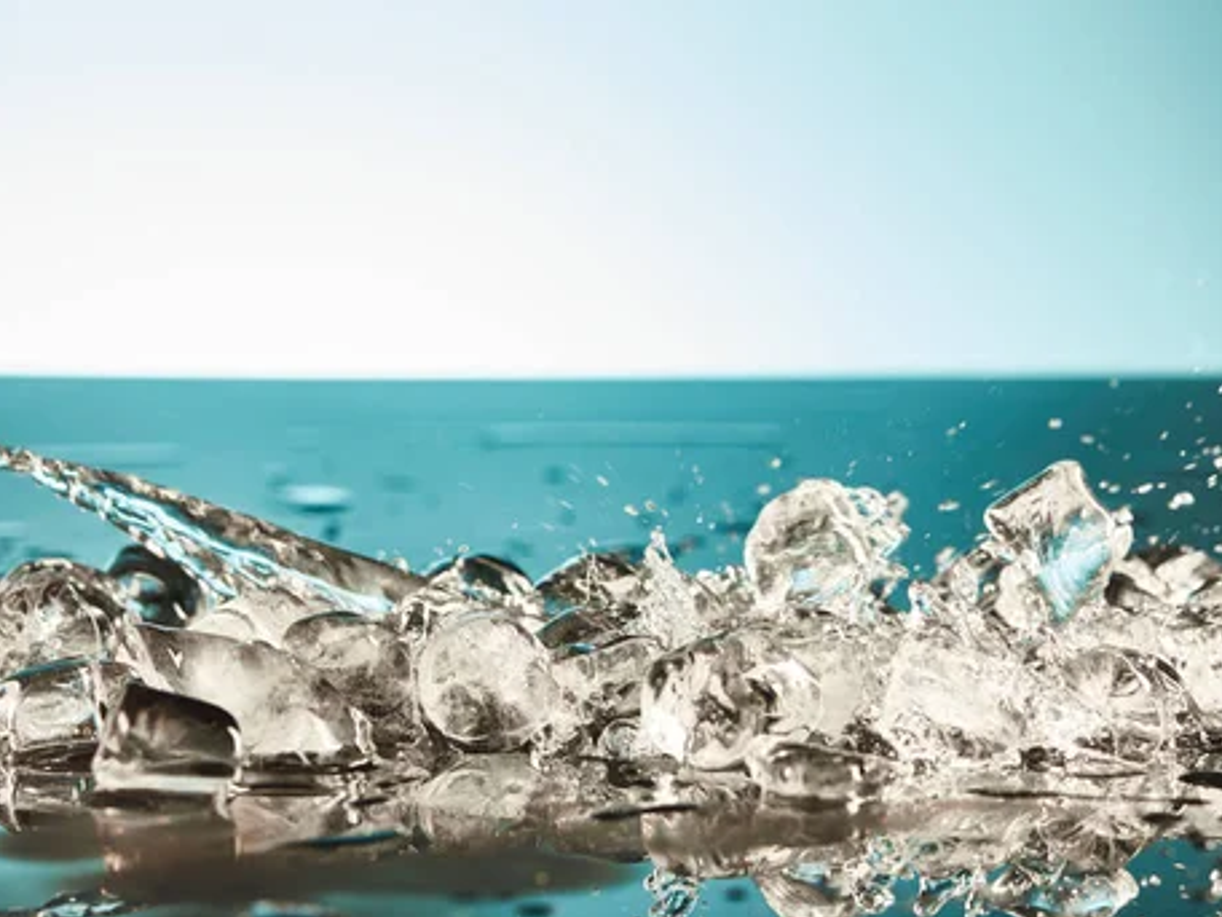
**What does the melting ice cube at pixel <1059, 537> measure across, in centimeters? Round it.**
approx. 2 centimeters

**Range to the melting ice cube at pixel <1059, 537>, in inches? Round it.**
approx. 20 inches

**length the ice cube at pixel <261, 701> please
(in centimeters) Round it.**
approx. 4 centimeters

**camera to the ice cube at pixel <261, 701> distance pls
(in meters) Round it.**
approx. 0.41 meters

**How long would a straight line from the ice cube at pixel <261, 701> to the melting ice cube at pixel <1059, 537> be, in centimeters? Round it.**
approx. 18 centimeters

